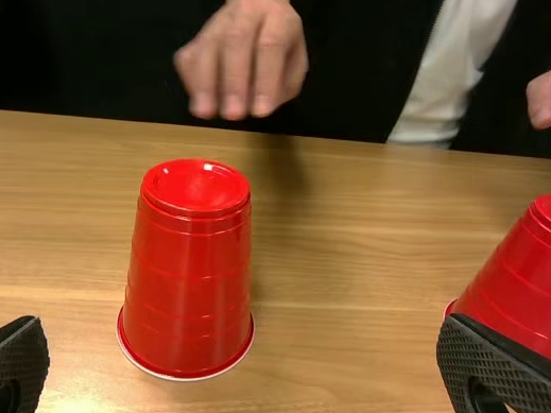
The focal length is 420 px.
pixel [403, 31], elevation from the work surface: 6.4 inches
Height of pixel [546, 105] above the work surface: 6.2 inches
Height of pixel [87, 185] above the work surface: 0.0 inches
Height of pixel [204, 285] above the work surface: 2.7 inches
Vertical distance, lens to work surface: 9.0 inches
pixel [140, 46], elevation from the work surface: 3.5 inches
